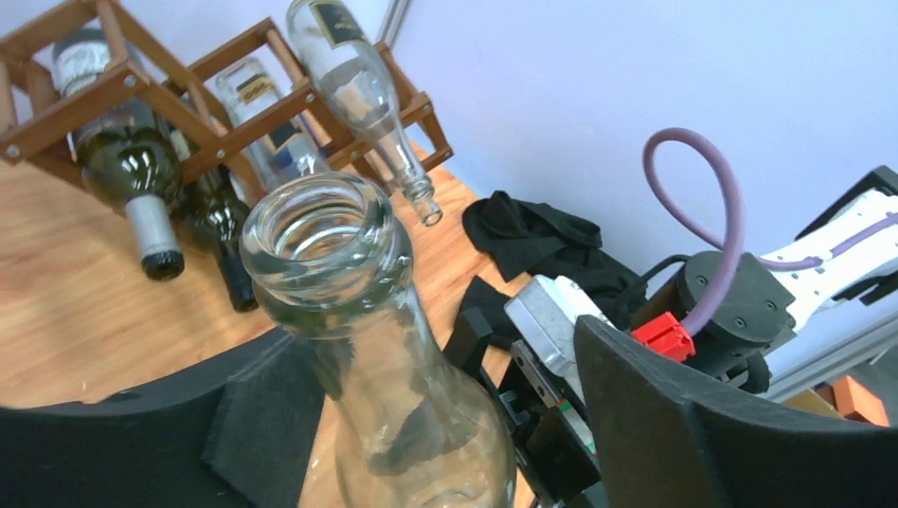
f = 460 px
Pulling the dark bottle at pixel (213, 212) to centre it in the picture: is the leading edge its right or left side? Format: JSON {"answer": "right"}
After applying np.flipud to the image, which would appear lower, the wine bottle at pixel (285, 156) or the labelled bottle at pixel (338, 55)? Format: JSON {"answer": "the labelled bottle"}
